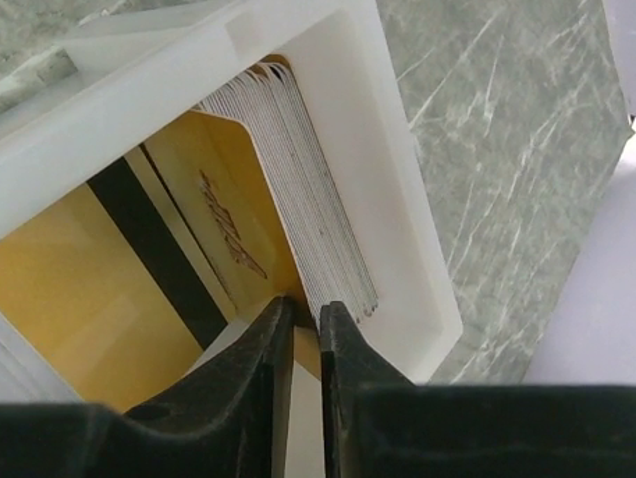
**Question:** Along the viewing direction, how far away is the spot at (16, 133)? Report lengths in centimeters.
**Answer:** ~7.9 centimetres.

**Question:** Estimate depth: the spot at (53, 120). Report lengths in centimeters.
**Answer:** ~8.1 centimetres.

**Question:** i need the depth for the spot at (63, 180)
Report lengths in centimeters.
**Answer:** ~8.3 centimetres.

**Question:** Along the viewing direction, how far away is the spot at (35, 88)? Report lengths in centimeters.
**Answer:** ~14.7 centimetres.

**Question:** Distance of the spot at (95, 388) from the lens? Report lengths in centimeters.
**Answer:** ~16.7 centimetres.

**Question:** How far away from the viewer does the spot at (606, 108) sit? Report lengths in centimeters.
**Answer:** ~42.2 centimetres.

